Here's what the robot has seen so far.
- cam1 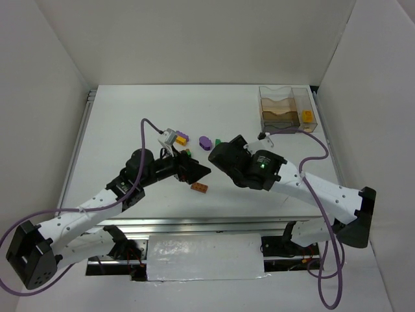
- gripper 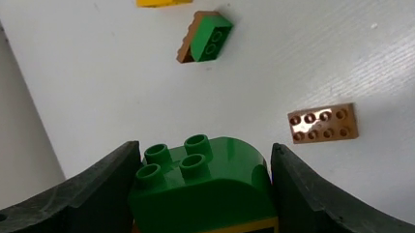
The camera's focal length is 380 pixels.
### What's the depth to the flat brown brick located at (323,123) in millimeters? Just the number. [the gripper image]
356

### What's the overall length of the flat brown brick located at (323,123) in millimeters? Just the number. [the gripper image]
66

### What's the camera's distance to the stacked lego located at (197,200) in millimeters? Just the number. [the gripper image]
121

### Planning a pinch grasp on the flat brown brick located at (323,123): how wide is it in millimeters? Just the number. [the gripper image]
32

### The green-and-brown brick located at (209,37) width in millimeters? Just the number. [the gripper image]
42

